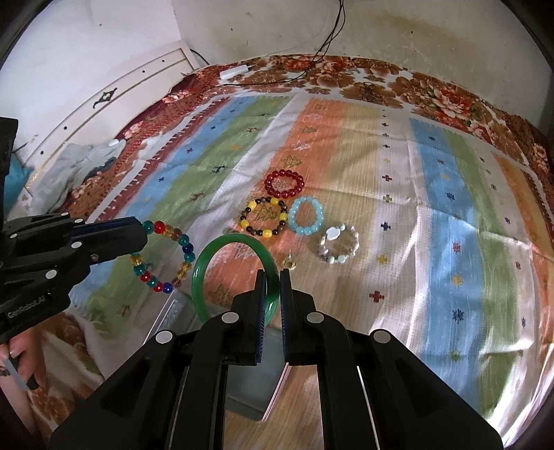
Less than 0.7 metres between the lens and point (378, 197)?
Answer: Yes.
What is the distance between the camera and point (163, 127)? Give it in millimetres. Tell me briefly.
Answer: From the viewpoint of this photo, point (163, 127) is 614 millimetres away.
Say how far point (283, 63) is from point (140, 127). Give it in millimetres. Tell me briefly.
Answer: The distance separating point (283, 63) and point (140, 127) is roughly 695 millimetres.
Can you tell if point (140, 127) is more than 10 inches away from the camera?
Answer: Yes.
